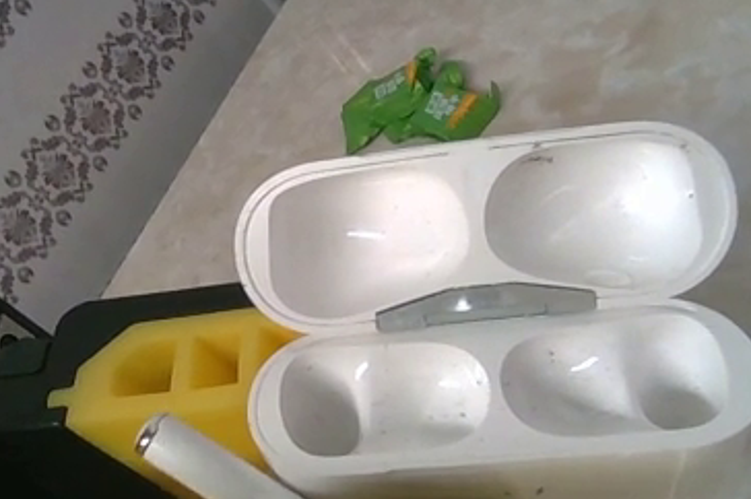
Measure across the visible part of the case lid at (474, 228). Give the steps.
True span: about 6.1 cm
Endpoints: (235, 252), (736, 203)
Apparent span = sqrt((736 - 235)^2 + (252 - 203)^2) = 503 px
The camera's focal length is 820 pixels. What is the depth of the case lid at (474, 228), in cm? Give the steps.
Distance from the camera = focal length * true span / apparent span = 820 * 6.1 / 503 = 9.9 cm
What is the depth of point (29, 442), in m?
0.124
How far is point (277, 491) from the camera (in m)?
0.093
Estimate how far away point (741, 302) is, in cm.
35.4
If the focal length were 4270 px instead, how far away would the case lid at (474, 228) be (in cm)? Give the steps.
Distance from the camera = focal length * true span / apparent span = 4270 * 6.1 / 503 = 51.8 cm
